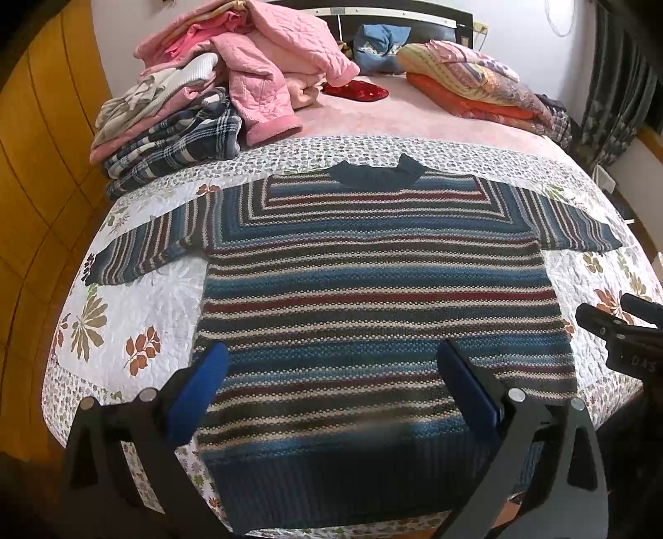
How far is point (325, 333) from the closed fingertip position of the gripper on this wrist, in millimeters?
148

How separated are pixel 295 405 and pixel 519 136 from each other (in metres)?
1.009

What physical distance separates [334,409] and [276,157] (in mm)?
503

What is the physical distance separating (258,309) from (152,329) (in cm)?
17.3

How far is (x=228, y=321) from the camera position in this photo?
287mm

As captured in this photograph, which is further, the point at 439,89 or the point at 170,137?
the point at 439,89

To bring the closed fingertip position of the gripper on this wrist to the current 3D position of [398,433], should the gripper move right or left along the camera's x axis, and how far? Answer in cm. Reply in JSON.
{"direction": "right", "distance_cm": 6.3}

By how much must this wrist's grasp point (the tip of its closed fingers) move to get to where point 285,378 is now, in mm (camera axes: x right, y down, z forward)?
(-49, 76, 115)

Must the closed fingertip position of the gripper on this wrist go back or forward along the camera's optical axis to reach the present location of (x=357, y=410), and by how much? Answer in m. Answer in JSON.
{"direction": "forward", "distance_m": 0.092}

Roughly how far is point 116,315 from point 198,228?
0.212 m

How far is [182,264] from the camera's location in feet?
1.159

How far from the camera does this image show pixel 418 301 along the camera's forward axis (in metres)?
0.294

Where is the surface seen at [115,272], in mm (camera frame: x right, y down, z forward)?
(-421, 0, 356)

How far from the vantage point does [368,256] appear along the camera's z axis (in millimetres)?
333

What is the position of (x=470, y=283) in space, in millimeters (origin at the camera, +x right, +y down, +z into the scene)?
(183, 15, 302)

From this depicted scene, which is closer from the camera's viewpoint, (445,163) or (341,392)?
(341,392)

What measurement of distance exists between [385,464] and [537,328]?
0.258m

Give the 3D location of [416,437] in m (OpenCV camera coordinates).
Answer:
(0.080, 0.160, 0.199)

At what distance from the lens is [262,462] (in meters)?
0.189

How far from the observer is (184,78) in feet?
1.298

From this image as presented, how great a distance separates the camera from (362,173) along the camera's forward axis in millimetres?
441

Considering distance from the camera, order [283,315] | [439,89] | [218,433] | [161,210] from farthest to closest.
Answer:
[439,89] → [161,210] → [283,315] → [218,433]

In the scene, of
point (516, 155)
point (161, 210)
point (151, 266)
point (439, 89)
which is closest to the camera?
point (151, 266)

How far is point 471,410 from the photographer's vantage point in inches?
2.90

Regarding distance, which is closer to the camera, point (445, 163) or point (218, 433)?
point (218, 433)

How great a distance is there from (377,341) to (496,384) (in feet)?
0.651

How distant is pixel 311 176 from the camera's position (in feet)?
1.468
